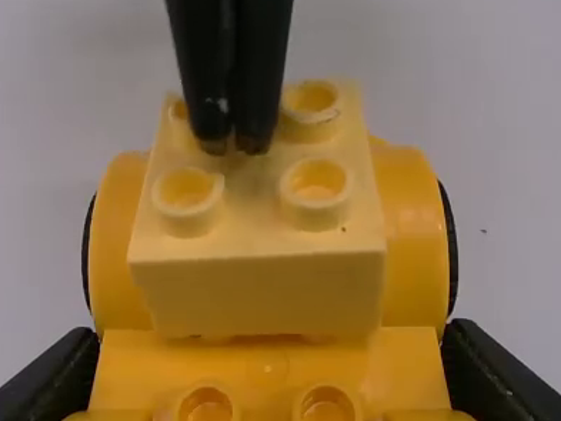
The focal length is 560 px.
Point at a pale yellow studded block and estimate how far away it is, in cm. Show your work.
Pixel: (263, 286)
Edges: (138, 209), (383, 211)
Size in pixels = sqrt((383 - 138)**2 + (211 - 209)**2) = 245 px
True size ~ 3.3 cm
Distance = focal length * true size / size in pixels = 560 * 3.3 / 245 = 7.5 cm
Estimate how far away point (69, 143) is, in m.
0.142
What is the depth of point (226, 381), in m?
0.079
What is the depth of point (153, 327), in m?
0.085
